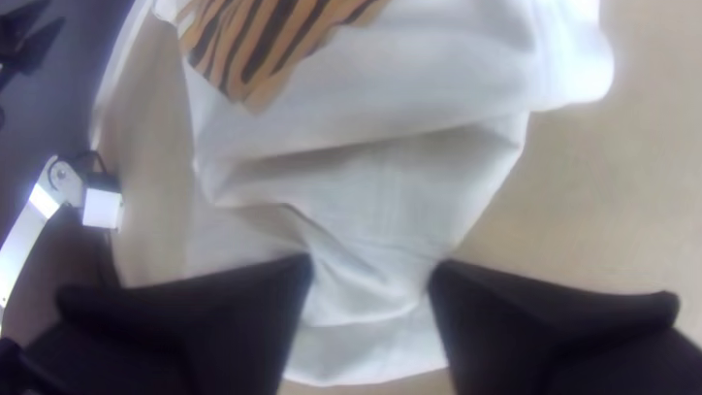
which of the spot at pixel column 320, row 388 and the spot at pixel column 395, row 298 does the camera see from farther away
Options: the spot at pixel column 320, row 388 | the spot at pixel column 395, row 298
Answer: the spot at pixel column 320, row 388
Where along the depth axis is the spot at pixel column 123, row 11, counting from the camera?
Options: 117.2 cm | 175.8 cm | 78.1 cm | 263.9 cm
Answer: 78.1 cm
Could you tell me how far apart the spot at pixel column 229, row 194 and the spot at pixel column 140, row 78 really are?
Options: 45.1 cm | 85.8 cm
Answer: 45.1 cm
What's the camera depth reading for the spot at pixel column 229, row 194?
Options: 22.5 cm | 12.2 cm
Answer: 12.2 cm
What is the true 3D distance from the spot at pixel column 128, row 60 to the spot at pixel column 320, row 388?
Options: 66.9 cm | 129.3 cm | 249.9 cm
Answer: 66.9 cm
Which has more distance from the camera: the spot at pixel column 128, row 60 or the spot at pixel column 140, row 78?
Options: the spot at pixel column 128, row 60 | the spot at pixel column 140, row 78
Answer: the spot at pixel column 128, row 60
How far is the spot at pixel column 113, row 235 from me, looking through this camera?
Options: 83.0 cm | 40.8 cm
Answer: 40.8 cm
